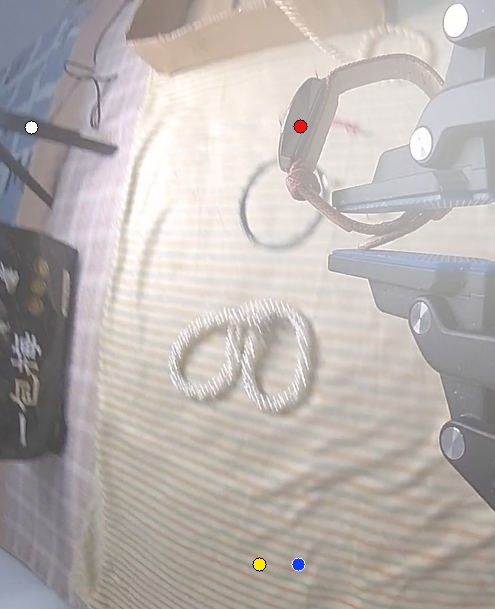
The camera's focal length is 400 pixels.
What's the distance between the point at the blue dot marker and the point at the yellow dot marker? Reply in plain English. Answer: It's about 1.1 inches.
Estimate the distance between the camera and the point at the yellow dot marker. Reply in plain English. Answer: Roughly 9.5 inches.
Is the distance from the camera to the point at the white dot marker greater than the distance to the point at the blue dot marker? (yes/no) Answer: Yes
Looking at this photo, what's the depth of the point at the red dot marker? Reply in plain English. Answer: Roughly 4.4 inches from the viewpoint.
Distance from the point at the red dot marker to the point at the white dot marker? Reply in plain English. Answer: Roughly 15.1 inches.
